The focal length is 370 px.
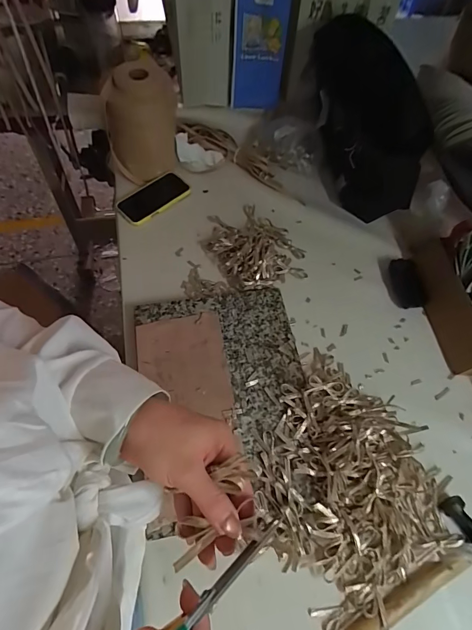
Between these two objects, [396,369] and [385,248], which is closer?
[396,369]

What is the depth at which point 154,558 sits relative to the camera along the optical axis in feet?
1.692

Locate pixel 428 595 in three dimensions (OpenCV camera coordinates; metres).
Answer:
(0.260, 0.378, 0.502)

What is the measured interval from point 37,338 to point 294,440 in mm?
410

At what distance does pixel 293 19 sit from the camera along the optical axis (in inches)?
28.44

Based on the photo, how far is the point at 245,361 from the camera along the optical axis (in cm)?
65.1

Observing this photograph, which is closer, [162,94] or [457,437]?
[457,437]

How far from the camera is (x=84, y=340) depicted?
1.082 feet

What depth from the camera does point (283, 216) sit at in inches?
33.43

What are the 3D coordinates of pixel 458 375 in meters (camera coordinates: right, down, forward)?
(0.400, 0.109, 0.669)

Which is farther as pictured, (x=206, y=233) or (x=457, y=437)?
(x=206, y=233)

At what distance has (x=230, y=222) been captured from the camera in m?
0.856

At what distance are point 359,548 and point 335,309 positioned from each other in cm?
39.9

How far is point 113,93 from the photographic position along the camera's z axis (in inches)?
31.65

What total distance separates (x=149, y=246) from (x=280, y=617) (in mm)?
683

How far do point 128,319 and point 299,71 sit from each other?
682 millimetres

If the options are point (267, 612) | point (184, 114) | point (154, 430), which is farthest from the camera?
point (184, 114)

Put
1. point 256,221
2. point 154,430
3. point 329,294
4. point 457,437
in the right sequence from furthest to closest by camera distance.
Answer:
1. point 256,221
2. point 329,294
3. point 457,437
4. point 154,430

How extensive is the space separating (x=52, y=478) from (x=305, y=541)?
1.375ft

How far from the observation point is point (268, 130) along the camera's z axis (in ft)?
2.997

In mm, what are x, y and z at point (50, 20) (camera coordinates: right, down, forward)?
(-497, -788, 996)

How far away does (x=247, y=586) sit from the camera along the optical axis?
0.513 metres

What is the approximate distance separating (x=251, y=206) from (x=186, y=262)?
0.668 feet
